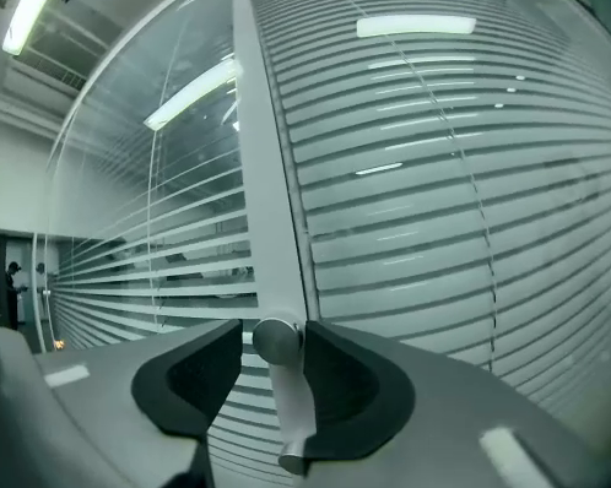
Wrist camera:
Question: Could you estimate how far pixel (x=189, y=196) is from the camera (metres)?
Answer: approx. 0.19 m

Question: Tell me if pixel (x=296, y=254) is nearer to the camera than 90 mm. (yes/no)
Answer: no

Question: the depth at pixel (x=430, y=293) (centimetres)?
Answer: approx. 11 cm

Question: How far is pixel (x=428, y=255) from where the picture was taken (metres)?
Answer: approx. 0.11 m

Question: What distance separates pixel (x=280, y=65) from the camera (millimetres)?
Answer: approx. 132 mm

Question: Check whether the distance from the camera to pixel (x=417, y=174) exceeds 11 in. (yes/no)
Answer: no

